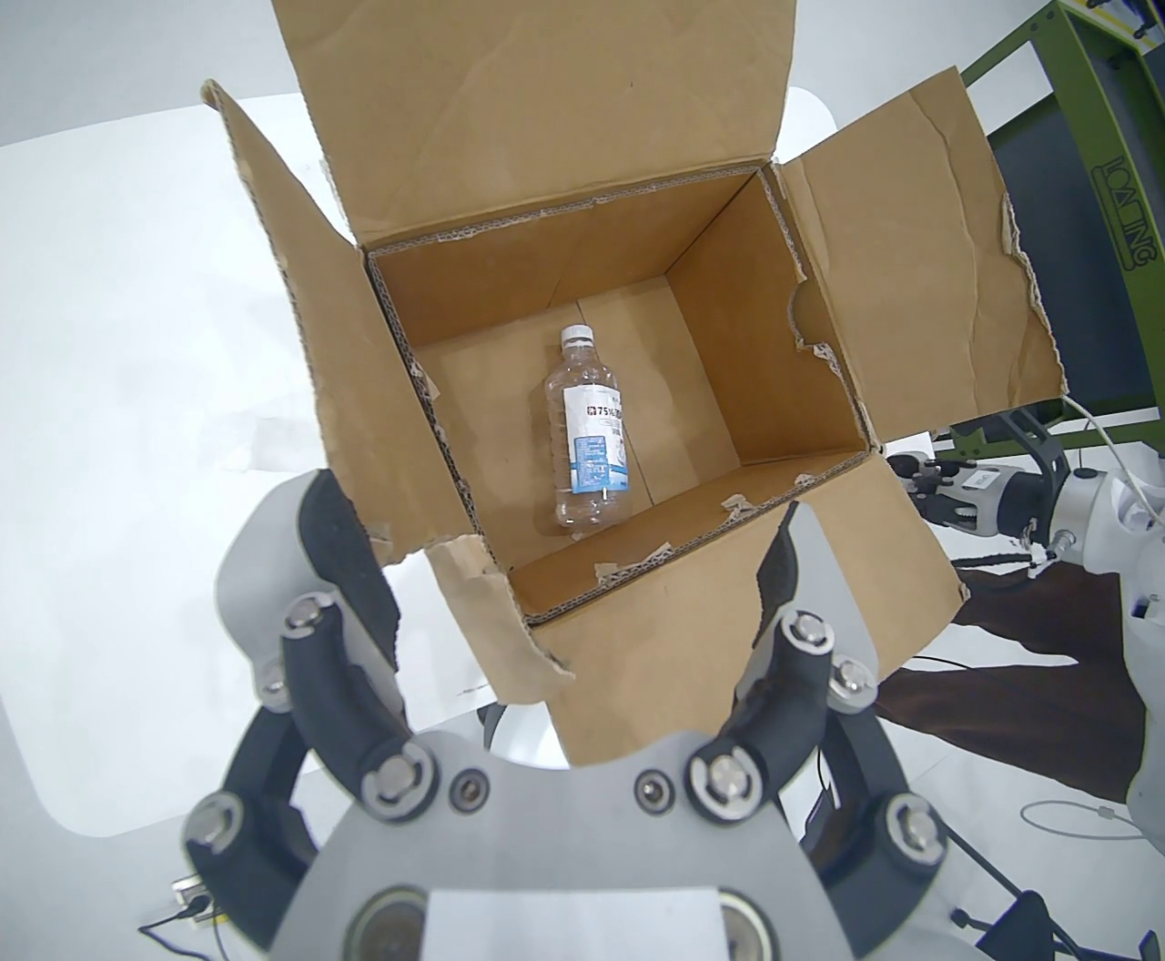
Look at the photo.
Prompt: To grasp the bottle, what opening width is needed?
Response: 2.4 inches

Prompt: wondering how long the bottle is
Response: 7.4 inches

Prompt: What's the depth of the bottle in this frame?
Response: 14.4 inches

